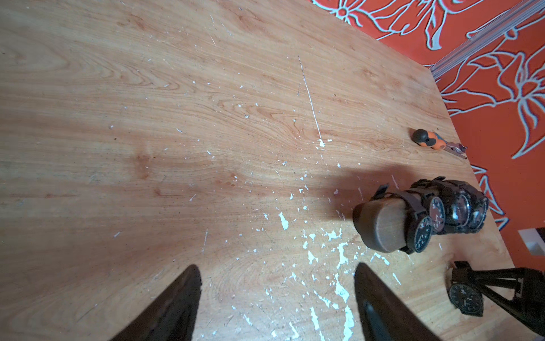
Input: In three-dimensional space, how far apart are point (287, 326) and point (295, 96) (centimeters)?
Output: 29.6
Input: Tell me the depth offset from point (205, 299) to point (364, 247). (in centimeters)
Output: 10.3
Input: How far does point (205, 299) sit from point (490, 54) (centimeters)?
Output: 97.6
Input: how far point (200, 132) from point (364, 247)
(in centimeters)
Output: 27.2
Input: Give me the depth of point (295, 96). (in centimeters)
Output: 32.5
